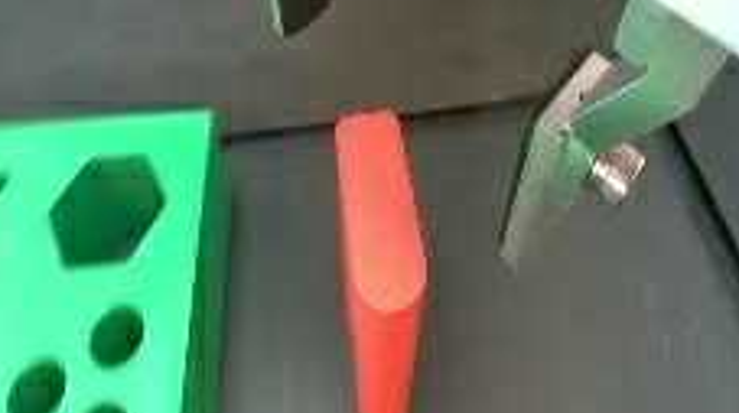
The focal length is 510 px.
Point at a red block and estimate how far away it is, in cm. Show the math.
Position in the image: (385, 271)
Endpoints: (347, 279), (425, 273)
Span in pixels = sqrt((425 - 347)^2 + (279 - 273)^2) = 78 px
Physical span ≈ 2.5 cm
Depth = focal length * physical span / span in pixels = 510 * 2.5 / 78 = 16.3 cm
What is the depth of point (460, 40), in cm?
31.4
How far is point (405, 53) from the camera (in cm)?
31.2
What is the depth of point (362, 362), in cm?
19.0
